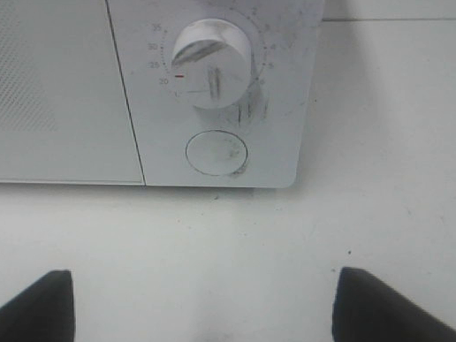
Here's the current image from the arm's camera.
**Question:** What's the spacing between the jaw tips and the round button at pixel (x=216, y=155) (inches)? Round it. Return JSON.
**Answer:** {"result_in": 6}

